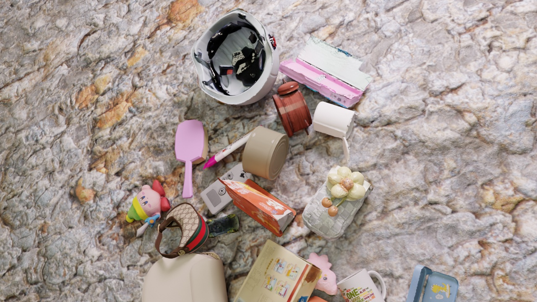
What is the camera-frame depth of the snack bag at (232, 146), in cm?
106.0
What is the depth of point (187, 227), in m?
0.97
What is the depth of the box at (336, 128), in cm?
97.5
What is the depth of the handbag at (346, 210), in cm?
90.7
